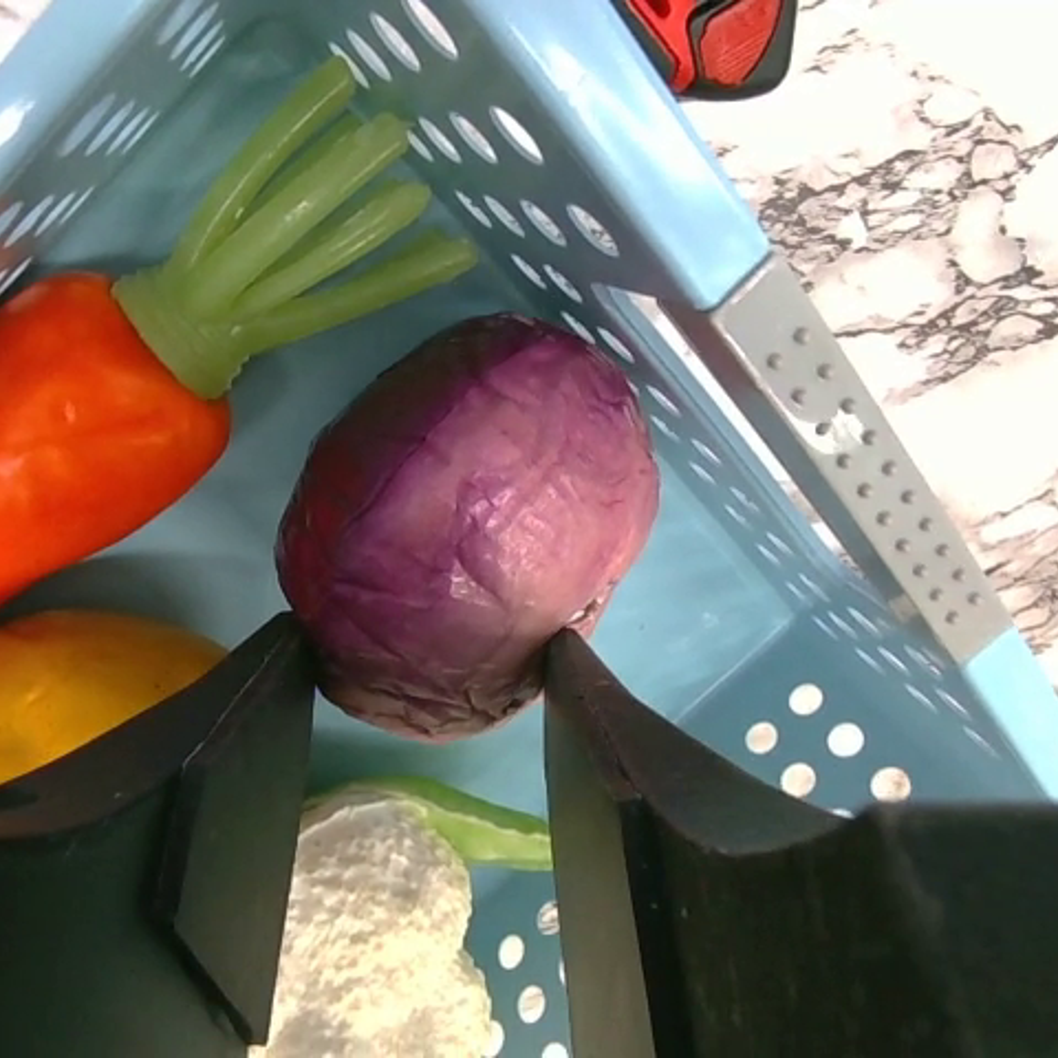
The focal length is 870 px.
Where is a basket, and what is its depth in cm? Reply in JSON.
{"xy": [569, 208], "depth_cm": 10.5}
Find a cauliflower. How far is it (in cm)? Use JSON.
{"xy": [378, 975], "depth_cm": 16.2}
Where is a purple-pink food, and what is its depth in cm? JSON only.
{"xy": [470, 512], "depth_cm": 12.0}
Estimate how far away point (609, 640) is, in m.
0.222
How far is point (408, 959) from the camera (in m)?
0.167
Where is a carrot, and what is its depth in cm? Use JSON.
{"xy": [73, 417], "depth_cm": 12.9}
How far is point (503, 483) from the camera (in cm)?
12.1
